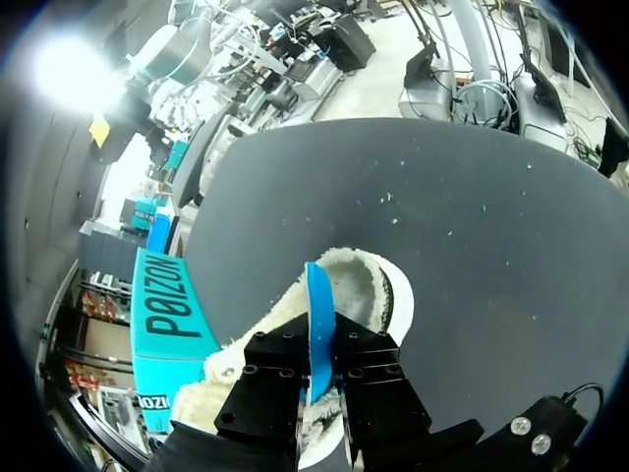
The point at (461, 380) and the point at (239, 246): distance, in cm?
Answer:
33.7cm.
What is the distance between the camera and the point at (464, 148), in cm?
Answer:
13.9cm.
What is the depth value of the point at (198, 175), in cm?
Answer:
97.7cm.
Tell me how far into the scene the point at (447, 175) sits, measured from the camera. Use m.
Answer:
0.146m.
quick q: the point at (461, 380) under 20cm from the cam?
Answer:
Yes.
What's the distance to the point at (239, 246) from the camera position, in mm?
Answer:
322mm.
